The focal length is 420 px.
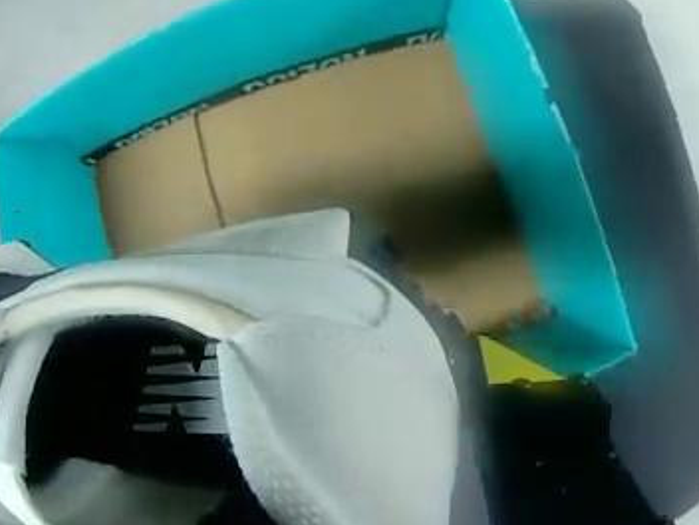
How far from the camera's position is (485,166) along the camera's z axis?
1.123 feet

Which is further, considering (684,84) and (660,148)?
(684,84)

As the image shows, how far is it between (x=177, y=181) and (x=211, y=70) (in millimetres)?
124

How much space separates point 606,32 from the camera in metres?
0.319

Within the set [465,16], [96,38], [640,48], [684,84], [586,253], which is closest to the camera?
[586,253]

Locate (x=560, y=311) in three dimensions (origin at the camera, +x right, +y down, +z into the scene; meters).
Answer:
(0.166, 0.044, 0.306)

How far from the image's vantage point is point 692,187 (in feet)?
1.060

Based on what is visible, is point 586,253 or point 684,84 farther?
point 684,84

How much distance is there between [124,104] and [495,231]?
33.6cm

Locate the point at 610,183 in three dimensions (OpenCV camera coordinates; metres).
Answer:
(0.244, -0.068, 0.334)

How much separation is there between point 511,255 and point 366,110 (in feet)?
0.592

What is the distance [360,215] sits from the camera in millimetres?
361

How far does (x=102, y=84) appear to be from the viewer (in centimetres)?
25.1

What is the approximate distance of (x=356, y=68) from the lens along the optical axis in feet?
1.140

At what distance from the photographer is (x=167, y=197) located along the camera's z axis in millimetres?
382

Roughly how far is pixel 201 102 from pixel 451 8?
0.768 ft

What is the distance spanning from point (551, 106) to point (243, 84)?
10.27 inches

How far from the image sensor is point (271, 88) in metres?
0.359

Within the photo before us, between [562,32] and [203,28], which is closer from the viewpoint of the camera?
[203,28]

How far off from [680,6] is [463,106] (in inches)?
54.86

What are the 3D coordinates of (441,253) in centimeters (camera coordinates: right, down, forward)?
(7.8, -0.7, 35.4)

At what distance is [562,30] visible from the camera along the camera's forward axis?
0.325m

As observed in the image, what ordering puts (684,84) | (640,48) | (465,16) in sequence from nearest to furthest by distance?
(465,16), (640,48), (684,84)
